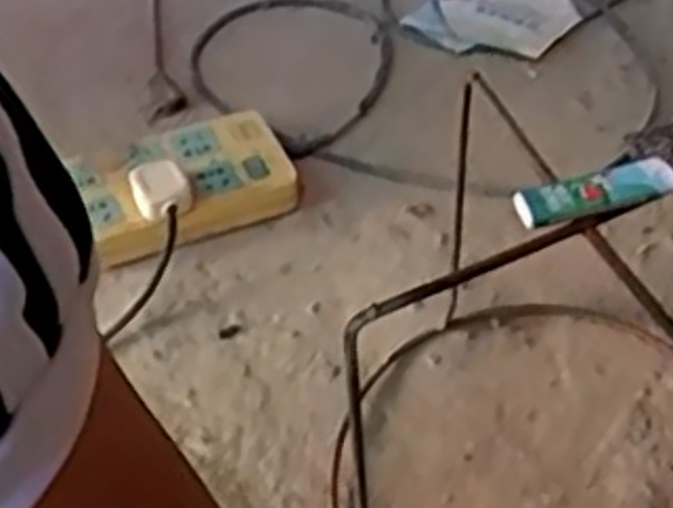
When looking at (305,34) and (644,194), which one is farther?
(305,34)

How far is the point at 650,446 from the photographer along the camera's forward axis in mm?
790

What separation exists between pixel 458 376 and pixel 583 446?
0.109 metres

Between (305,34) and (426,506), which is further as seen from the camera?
(305,34)

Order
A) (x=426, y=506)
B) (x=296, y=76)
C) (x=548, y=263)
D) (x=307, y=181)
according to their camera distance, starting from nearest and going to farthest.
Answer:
(x=426, y=506) → (x=548, y=263) → (x=307, y=181) → (x=296, y=76)

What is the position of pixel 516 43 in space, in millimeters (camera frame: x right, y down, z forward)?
(163, -190, 1058)

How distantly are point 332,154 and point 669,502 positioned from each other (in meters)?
0.403

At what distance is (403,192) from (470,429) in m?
0.226

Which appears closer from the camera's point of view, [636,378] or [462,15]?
[636,378]

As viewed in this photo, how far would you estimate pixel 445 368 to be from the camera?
83.0 centimetres

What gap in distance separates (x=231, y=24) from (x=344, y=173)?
26.2 centimetres

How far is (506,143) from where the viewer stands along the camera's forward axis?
926mm

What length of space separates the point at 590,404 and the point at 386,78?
1.198 ft

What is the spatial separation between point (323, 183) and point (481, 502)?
30.8 centimetres

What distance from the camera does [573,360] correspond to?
831mm

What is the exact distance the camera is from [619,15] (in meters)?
1.096

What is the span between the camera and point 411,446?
802 mm

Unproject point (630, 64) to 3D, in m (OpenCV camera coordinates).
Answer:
(0.258, -0.168, 1.023)

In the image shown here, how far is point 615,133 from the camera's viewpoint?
0.975m

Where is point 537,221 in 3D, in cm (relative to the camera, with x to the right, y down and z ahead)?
(9.6, -1.6, 55.8)

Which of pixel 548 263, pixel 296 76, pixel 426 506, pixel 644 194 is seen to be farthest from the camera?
pixel 296 76

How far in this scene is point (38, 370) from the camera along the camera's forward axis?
0.645 feet

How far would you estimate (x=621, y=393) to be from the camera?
0.807 meters
